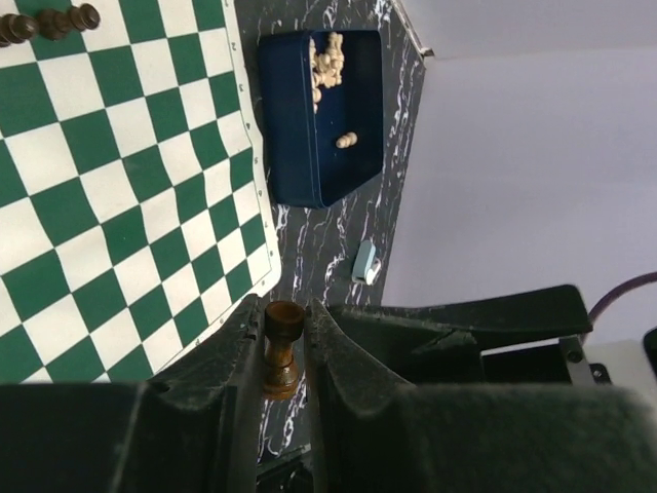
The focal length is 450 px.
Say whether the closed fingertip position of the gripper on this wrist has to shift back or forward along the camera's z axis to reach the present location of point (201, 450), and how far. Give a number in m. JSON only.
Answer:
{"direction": "back", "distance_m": 0.098}

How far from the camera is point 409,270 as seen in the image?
2.875ft

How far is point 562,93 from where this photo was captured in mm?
821

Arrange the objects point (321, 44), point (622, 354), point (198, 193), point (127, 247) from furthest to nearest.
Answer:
point (321, 44)
point (198, 193)
point (127, 247)
point (622, 354)

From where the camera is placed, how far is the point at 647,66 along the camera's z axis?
0.78m

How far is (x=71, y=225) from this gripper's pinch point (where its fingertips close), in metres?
0.22

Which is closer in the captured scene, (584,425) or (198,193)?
(584,425)

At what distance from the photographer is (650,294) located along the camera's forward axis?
72.2cm

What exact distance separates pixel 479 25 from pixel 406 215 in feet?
1.16

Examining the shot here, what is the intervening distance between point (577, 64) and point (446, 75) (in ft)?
0.74

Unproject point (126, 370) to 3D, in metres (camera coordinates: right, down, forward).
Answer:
(-0.165, 0.101, 0.348)

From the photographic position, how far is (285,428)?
1.978 ft

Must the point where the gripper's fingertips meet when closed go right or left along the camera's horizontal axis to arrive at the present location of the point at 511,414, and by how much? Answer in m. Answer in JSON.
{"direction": "right", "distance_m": 0.029}

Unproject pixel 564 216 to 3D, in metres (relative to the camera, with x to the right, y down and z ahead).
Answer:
(0.398, -0.051, 0.787)

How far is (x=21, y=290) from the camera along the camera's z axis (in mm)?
264

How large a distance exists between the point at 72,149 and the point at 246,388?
0.893 feet

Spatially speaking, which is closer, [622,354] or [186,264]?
[622,354]

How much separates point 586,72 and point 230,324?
0.91 m

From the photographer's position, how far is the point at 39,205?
268 millimetres

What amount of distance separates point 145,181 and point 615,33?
0.79 m

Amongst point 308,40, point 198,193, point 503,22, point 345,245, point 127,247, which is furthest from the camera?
point 503,22

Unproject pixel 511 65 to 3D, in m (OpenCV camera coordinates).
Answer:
(0.343, -0.341, 0.865)

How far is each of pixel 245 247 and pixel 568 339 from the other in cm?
32.4

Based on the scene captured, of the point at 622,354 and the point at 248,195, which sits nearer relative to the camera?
the point at 622,354

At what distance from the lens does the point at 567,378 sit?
0.681 feet

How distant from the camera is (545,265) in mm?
786

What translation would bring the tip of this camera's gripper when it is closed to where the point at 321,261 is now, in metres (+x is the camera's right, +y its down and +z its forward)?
(0.005, 0.002, 0.480)
